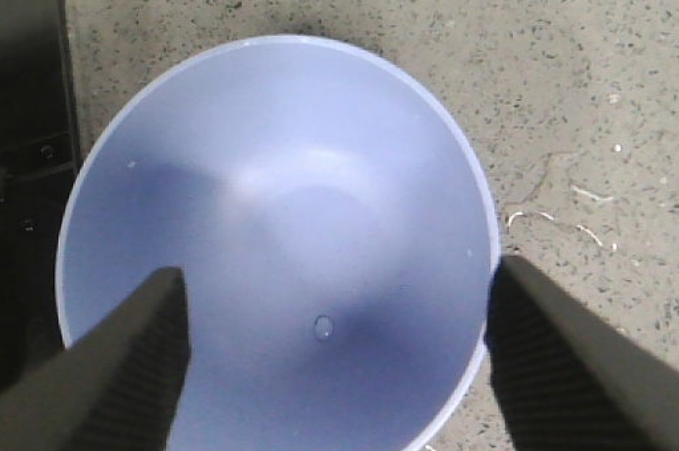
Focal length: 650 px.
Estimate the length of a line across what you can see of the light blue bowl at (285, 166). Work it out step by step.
Real size ≈ 14.8 cm
Edge pixels: (59, 250), (498, 250)
Size in pixels = 498 - 59 = 439 px
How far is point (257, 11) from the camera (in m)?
0.320
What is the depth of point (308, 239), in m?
0.278
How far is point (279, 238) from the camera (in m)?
0.281
